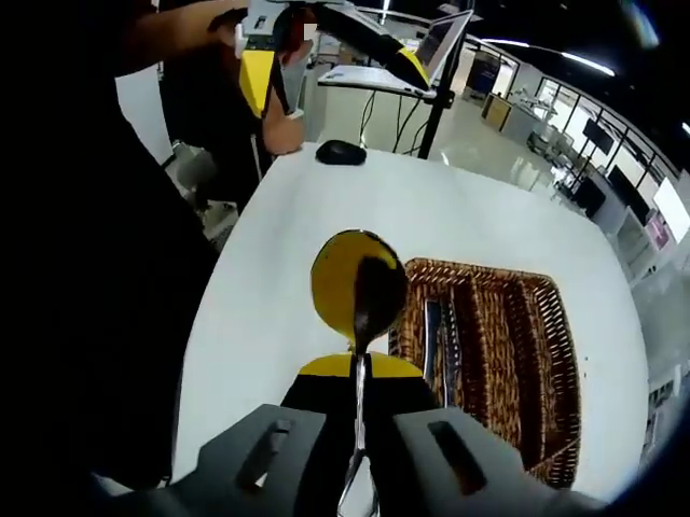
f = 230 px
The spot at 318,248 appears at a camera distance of 29.1 cm.
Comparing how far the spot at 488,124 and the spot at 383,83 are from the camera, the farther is the spot at 488,124.
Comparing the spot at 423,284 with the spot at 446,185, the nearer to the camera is the spot at 423,284.
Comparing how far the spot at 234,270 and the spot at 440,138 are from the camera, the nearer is the spot at 234,270.
